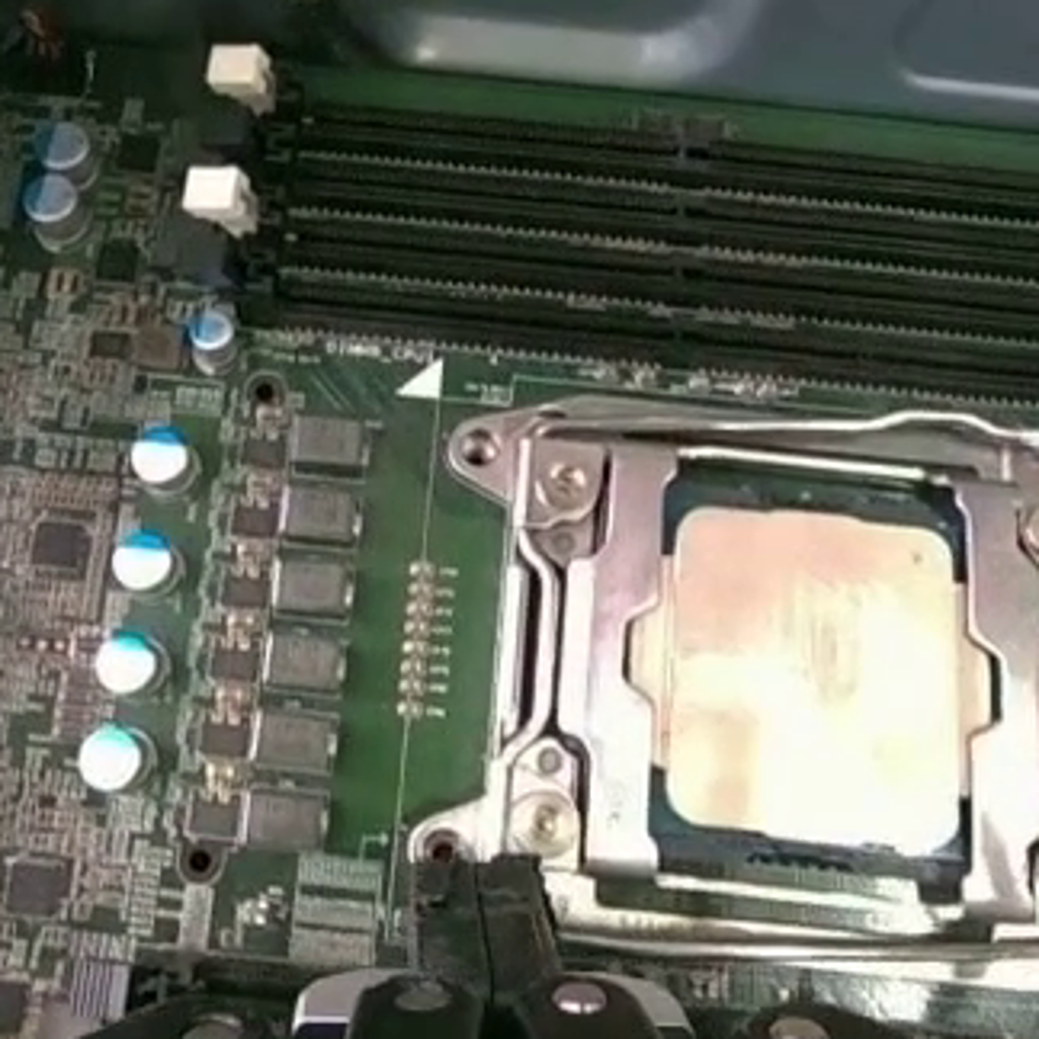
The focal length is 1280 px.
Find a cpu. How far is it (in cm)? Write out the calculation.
Position in the image: (809, 652)
Endpoints: (631, 671), (964, 688)
Apparent size = √((964 - 631)² + (688 - 671)²) = 333 px
True size ≈ 4.4 cm
Depth = focal length × true size / apparent size = 1280 × 4.4 / 333 = 16.9 cm
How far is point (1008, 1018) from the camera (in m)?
0.163
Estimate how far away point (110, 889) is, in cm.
16.7
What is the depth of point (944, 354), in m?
0.188
